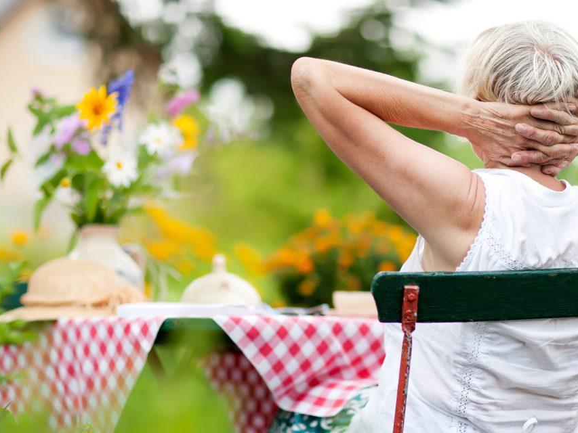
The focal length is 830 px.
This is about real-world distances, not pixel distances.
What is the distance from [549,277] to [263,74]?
7.46 m

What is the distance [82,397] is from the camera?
6.45 ft

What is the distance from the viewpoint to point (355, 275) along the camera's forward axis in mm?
4153

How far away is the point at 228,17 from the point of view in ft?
28.2

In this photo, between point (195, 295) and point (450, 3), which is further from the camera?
point (450, 3)

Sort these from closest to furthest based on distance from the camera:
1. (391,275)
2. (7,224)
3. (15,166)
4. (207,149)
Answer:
(391,275), (207,149), (7,224), (15,166)

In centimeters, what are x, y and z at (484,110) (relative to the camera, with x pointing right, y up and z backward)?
(37, 20, -155)

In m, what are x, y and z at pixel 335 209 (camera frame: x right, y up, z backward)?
(0.49, 0.08, -8.80)

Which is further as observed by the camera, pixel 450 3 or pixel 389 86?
pixel 450 3

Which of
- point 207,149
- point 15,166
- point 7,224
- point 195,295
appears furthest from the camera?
point 15,166

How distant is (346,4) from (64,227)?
761cm

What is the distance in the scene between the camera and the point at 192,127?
8.79 ft

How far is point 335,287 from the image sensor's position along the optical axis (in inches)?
165

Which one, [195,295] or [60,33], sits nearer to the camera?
[195,295]

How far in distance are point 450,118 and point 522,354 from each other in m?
0.46

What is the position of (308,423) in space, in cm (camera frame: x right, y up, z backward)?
(5, -47, -190)

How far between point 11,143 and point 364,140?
1.48 metres

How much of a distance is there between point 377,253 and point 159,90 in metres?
1.60

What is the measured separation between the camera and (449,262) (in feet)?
4.95

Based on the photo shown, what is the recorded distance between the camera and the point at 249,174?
10633 millimetres

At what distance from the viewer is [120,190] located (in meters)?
2.60

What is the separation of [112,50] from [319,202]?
8.99ft

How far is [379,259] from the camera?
4209 mm
